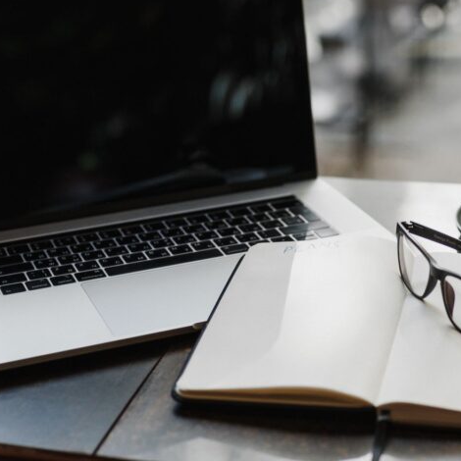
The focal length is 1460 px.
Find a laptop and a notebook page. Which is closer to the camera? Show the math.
Laptop: pixel (105, 126), depth ≈ 115.7 cm
Notebook page: pixel (301, 322), depth ≈ 94.2 cm
Depths: 94.2 < 115.7
Closer to the camera: notebook page
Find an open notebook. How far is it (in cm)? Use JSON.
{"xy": [396, 343], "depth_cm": 91.8}
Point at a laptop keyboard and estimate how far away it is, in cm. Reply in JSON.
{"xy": [148, 245], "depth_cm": 108.9}
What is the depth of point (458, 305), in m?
0.95
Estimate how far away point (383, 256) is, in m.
1.01
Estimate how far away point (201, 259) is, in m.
1.06
